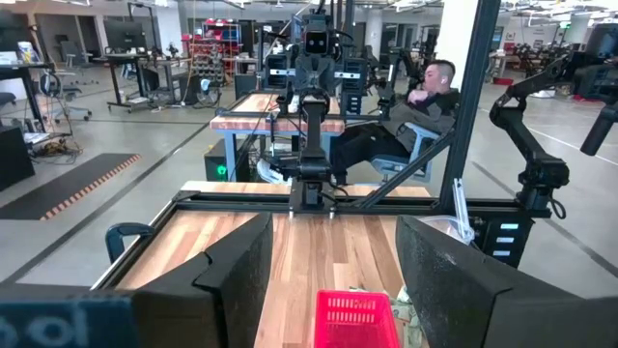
Measured from the camera, the point at (x=225, y=217) is 785 mm away.
The distance from the camera to the point at (x=165, y=68) is 4554 mm.
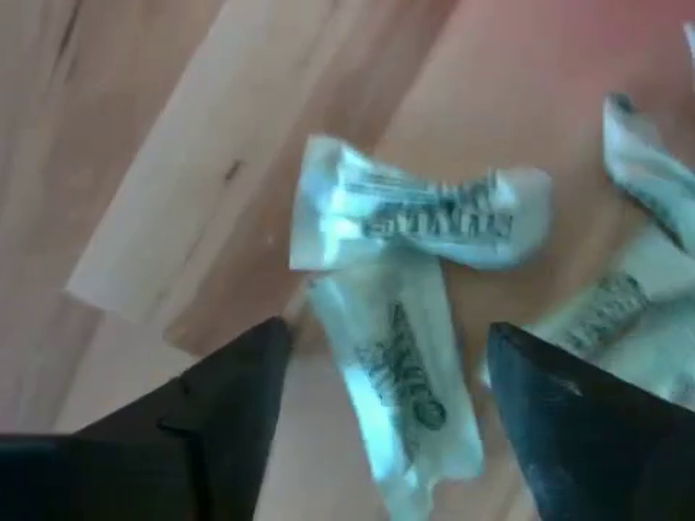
Measured from the camera, the point at (x=605, y=223) is 112 mm away.
The distance from the camera to the point at (x=639, y=236) is 113 mm.
